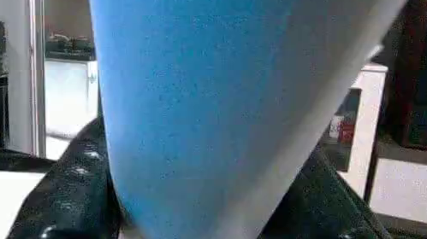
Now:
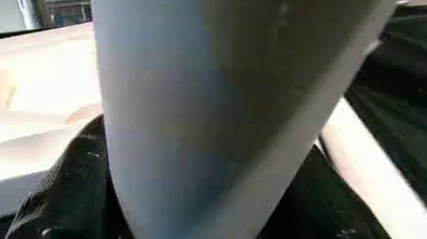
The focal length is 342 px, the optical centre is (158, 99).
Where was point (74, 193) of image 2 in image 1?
on the gripper
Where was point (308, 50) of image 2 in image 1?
on the gripper
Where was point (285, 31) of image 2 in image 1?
on the gripper
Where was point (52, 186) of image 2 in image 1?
on the gripper
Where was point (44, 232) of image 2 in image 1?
on the gripper
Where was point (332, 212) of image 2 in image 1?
on the gripper
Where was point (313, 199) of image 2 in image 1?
on the gripper
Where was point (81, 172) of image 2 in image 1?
on the gripper
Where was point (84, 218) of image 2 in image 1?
on the gripper
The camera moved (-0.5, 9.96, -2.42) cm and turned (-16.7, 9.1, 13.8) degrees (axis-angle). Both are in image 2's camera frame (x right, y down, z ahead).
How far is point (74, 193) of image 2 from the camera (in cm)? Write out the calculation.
Match in image 1: it moves with the camera, so can't triangulate
Estimated depth ~ 6.9 cm
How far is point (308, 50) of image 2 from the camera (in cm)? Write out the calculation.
Match in image 1: it moves with the camera, so can't triangulate
Estimated depth ~ 4.4 cm
